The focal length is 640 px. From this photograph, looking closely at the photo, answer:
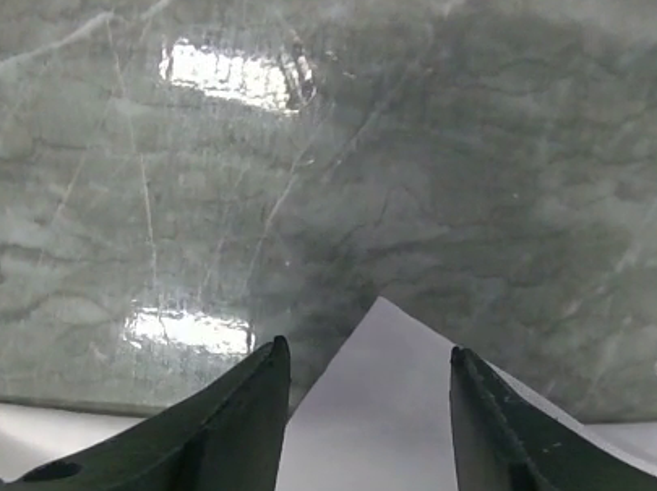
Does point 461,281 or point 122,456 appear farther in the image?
point 461,281

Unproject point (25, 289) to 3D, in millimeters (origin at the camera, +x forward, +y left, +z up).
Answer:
(176, 80, -12)

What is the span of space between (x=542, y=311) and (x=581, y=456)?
0.314 ft

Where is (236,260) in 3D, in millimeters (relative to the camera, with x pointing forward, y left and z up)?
(172, 24, -4)

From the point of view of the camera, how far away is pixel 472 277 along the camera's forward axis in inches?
6.69

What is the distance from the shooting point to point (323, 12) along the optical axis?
15.8cm

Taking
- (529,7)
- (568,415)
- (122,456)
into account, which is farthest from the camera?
(568,415)

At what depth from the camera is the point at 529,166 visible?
163 mm

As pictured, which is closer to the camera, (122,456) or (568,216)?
(122,456)

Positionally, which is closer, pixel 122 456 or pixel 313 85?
pixel 122 456

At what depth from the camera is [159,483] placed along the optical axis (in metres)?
0.072

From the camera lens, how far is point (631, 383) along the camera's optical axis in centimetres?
17.4

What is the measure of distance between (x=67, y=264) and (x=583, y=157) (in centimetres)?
13.9

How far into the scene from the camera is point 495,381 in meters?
0.115

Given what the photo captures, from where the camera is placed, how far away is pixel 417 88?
0.161 metres

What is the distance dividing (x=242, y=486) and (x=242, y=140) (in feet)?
0.298

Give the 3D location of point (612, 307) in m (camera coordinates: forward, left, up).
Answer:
(0.170, -0.080, -0.017)

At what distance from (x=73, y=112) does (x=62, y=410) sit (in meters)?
0.082

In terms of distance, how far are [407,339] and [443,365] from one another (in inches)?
0.50

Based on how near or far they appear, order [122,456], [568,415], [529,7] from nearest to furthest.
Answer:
[122,456] → [529,7] → [568,415]

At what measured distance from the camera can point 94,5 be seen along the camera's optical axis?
16.1cm

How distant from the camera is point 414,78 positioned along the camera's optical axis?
16.0cm

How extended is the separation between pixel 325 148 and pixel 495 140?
0.144ft
